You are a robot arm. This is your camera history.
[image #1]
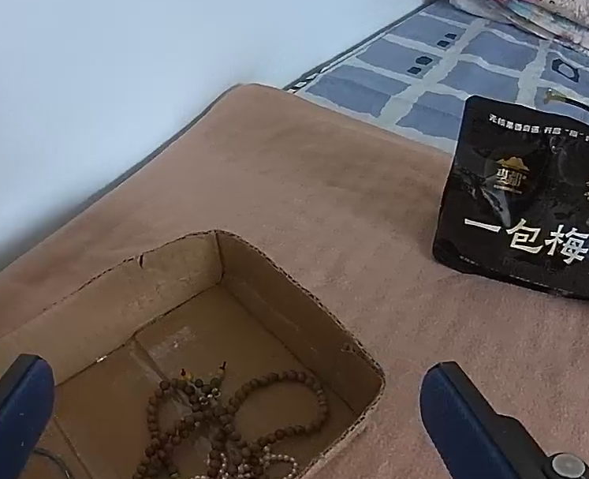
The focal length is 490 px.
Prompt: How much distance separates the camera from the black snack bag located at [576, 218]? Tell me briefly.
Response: Depth: 0.338 m.

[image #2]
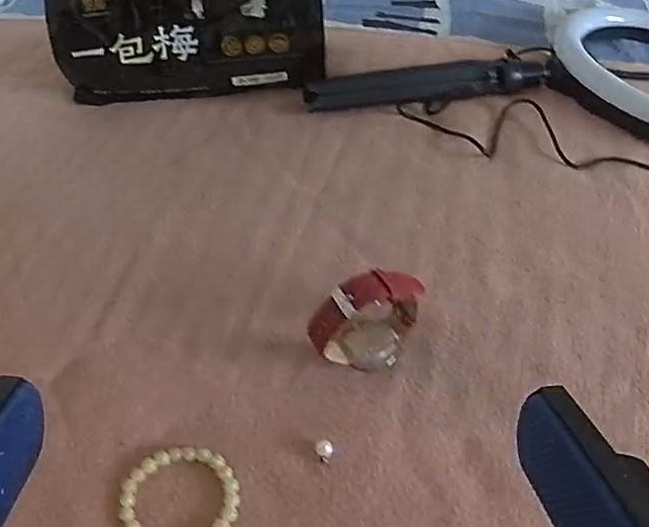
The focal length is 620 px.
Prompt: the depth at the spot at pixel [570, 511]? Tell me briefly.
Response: About 0.093 m from the camera.

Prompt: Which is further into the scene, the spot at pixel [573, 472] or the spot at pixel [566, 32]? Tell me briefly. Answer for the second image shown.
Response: The spot at pixel [566, 32] is deeper.

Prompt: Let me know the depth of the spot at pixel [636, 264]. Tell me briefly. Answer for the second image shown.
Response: 0.378 m or so.

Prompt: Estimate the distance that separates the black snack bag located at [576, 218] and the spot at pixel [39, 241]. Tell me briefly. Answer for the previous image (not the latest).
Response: Around 0.480 m.

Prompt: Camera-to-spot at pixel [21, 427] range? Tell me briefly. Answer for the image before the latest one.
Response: Maybe 0.087 m.

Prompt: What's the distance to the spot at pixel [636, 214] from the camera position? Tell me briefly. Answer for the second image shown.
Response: 0.410 m, roughly.

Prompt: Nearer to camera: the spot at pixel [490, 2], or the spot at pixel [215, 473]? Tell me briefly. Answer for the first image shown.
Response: That's the spot at pixel [215, 473].

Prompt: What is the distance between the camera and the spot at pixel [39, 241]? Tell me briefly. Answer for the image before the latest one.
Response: It's 0.426 m away.

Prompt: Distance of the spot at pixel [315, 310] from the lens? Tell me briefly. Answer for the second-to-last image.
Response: Roughly 0.293 m from the viewpoint.

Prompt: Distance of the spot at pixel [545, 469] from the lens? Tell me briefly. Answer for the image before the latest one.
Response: Approximately 0.074 m.

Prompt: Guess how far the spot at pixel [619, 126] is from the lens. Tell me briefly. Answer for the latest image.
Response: Looks like 0.477 m.

